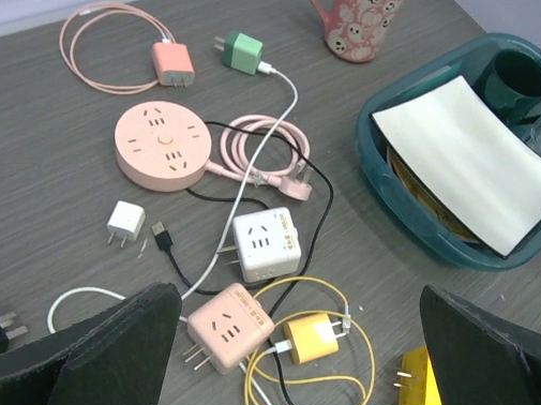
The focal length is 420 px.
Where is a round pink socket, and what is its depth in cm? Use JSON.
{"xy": [162, 146], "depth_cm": 45.0}
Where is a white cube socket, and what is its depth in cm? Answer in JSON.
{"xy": [268, 243], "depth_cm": 40.4}
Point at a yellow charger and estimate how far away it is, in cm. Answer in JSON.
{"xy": [312, 338], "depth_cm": 40.9}
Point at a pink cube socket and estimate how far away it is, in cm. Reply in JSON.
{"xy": [227, 326], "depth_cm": 36.2}
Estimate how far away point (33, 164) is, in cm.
44.3
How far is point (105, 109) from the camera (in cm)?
49.0
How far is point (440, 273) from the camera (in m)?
0.506
